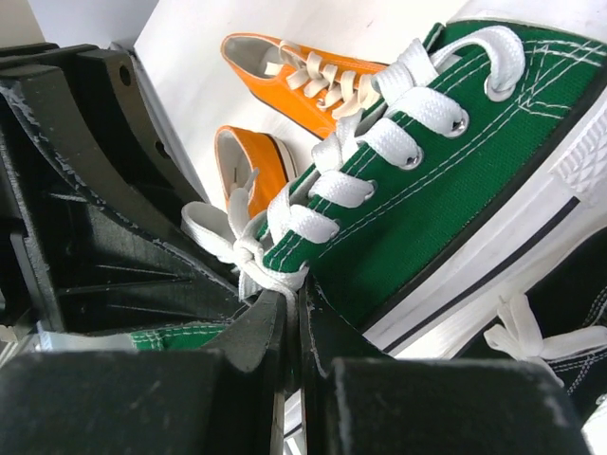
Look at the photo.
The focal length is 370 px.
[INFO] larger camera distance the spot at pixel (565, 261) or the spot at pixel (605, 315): The spot at pixel (565, 261)
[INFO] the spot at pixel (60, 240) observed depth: 13.3 centimetres
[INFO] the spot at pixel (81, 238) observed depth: 14.0 centimetres
